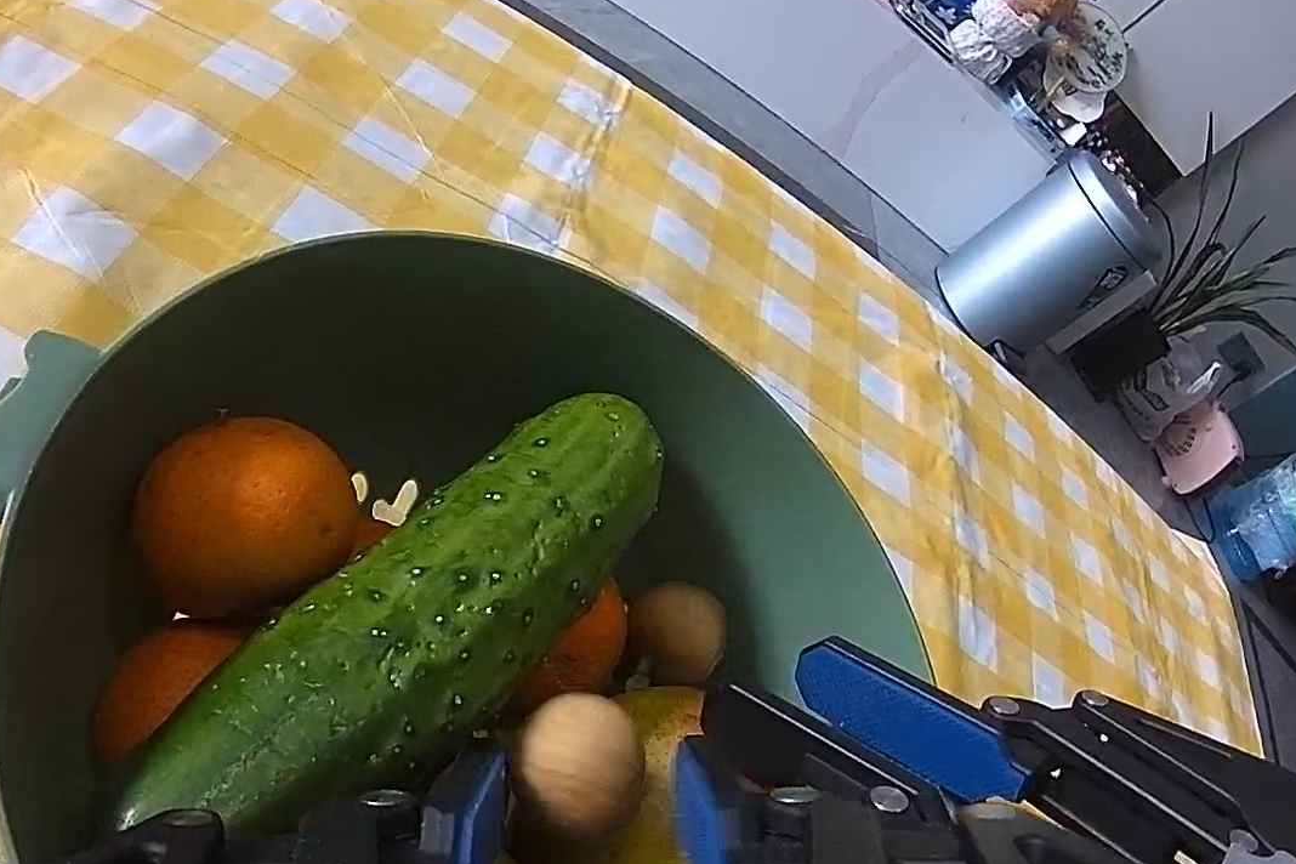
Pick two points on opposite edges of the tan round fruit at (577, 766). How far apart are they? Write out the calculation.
Real size ≈ 2.5 cm
Edges: (577, 693), (577, 837)
Size in the image = 837 - 693 = 144 px
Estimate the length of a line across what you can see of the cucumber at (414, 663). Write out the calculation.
Real size ≈ 3.5 cm
Edges: (341, 569), (469, 733)
Size in the image = sqrt((469 - 341)^2 + (733 - 569)^2) = 208 px
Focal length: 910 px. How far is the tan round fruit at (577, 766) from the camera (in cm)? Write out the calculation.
Distance = focal length * real size / size in the image = 910 * 2.5 / 144 = 15.8 cm
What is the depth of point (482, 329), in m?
0.202
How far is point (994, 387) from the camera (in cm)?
51.4
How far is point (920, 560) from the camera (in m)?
0.376
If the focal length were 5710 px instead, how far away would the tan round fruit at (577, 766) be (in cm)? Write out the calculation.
Distance = focal length * real size / size in the image = 5710 * 2.5 / 144 = 99.1 cm
